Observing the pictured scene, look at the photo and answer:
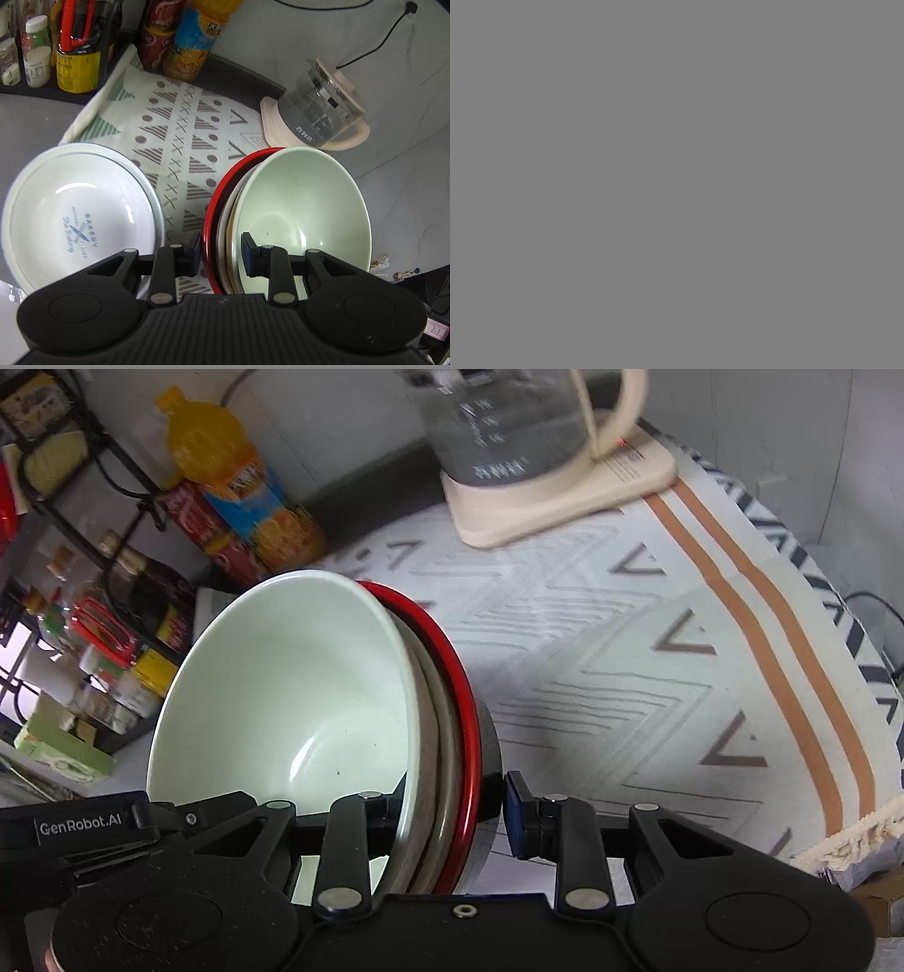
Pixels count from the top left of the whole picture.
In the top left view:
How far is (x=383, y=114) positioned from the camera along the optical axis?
0.536m

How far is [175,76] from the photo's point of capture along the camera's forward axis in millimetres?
372

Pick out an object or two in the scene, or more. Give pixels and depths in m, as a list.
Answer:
- cloth-covered table (180,134): 0.333 m
- kettle (321,118): 0.346 m
- white plates (82,211): 0.207 m
- bottles (189,39): 0.297 m
- green bowl (304,208): 0.211 m
- red bowl (209,225): 0.144 m

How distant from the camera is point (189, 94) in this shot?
0.380 metres

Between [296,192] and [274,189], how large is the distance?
2.5 cm

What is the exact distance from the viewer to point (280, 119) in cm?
40.9

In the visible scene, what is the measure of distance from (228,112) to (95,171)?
0.281 m

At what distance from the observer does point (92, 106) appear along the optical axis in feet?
0.794

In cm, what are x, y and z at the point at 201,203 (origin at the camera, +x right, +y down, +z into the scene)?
(-3.0, 2.3, 30.2)

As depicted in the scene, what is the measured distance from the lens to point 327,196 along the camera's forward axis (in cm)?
19.7

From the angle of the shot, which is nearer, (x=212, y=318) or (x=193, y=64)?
(x=212, y=318)

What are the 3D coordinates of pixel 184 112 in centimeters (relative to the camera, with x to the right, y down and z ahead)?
(-6.9, -13.6, 35.8)

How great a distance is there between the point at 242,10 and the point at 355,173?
3.075 ft

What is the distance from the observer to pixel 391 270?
2.220 feet

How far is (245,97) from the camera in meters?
0.451

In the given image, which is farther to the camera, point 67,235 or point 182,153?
point 182,153

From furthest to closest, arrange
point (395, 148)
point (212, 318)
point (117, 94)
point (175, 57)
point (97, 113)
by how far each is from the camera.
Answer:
point (395, 148)
point (175, 57)
point (117, 94)
point (97, 113)
point (212, 318)

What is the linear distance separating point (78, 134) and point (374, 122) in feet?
2.748
